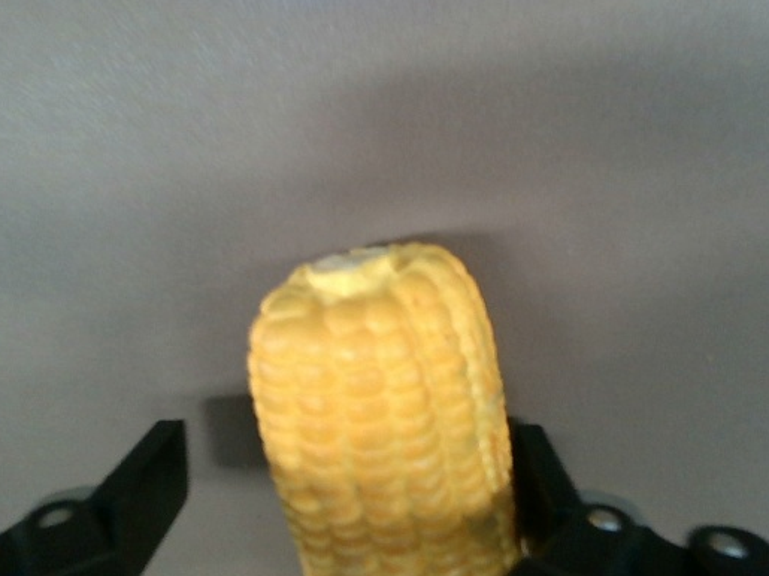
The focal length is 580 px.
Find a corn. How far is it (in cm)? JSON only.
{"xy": [375, 369], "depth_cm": 11.0}
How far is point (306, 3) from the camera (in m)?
0.13
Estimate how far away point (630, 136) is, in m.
0.13
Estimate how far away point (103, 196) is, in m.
0.14
